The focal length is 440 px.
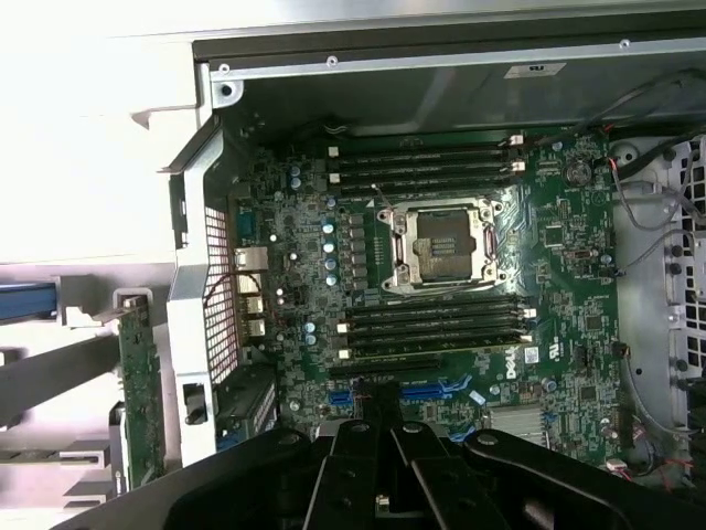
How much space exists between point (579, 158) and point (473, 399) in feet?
0.699

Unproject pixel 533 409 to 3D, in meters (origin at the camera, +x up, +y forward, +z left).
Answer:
(-0.113, 0.354, -0.149)

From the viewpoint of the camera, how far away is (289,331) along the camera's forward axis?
35.0 cm

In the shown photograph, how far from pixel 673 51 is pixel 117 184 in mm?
388

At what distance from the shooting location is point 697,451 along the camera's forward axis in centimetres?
30.9

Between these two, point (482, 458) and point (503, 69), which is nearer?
point (482, 458)

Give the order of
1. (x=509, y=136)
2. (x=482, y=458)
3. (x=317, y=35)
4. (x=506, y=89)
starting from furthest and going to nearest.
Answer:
1. (x=509, y=136)
2. (x=506, y=89)
3. (x=317, y=35)
4. (x=482, y=458)

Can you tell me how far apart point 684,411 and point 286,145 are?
0.403 m

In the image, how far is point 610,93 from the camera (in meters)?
0.283

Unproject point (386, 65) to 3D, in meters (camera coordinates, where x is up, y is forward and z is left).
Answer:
(0.095, 0.202, -0.016)

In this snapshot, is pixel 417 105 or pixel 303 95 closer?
pixel 303 95

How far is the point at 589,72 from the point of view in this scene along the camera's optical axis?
248 mm

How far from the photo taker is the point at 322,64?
7.85 inches

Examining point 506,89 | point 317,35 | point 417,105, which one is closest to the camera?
point 317,35

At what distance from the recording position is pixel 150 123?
0.663 ft

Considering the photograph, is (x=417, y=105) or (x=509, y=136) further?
(x=509, y=136)

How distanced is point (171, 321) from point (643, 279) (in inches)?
14.53

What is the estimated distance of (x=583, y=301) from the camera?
35.5 cm

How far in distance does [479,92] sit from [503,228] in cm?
12.1

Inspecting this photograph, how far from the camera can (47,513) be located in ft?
1.216

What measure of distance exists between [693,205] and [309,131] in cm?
31.2

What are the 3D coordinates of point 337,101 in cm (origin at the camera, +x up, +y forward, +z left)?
(10.1, 26.0, 0.9)

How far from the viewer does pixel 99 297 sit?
1.190 ft
